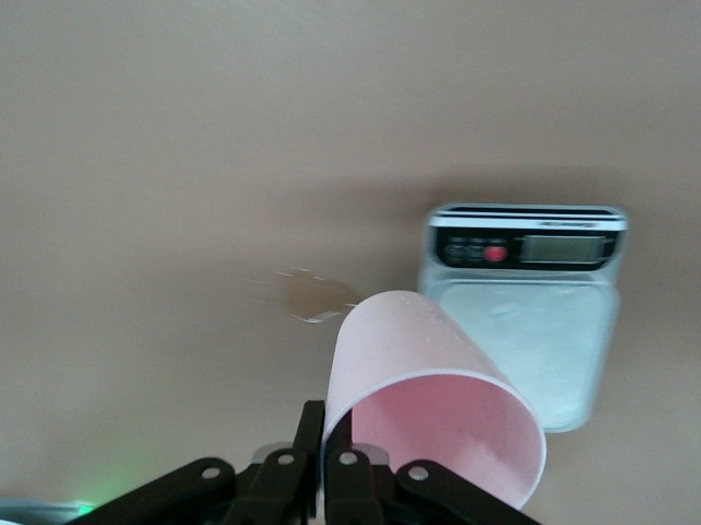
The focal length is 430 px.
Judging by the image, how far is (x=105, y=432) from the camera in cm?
43.4

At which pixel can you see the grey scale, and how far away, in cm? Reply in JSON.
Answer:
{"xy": [526, 328], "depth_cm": 33.3}

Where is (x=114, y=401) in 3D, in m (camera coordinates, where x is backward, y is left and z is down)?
(-0.417, 0.237, 0.134)

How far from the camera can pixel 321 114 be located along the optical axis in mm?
306

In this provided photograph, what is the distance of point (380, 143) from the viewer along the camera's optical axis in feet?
1.027

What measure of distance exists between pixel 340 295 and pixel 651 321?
270 millimetres

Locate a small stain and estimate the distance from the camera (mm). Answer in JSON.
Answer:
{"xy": [312, 298], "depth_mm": 366}

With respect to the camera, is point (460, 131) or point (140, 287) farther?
point (140, 287)

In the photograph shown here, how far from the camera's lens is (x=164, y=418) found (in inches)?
16.69

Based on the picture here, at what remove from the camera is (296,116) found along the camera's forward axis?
307 millimetres

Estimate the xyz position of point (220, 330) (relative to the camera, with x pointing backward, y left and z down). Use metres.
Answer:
(-0.381, 0.120, 0.057)

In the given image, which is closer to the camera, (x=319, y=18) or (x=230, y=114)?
(x=319, y=18)

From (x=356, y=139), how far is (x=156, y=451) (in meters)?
0.379

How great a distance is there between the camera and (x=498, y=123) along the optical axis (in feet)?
0.999

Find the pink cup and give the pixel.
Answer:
(423, 378)

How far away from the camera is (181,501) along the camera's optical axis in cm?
9.9

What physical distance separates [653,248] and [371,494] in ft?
1.132

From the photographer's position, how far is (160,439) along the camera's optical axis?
435 mm

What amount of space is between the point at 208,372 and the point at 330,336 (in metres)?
0.123

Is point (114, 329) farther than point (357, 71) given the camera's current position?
Yes
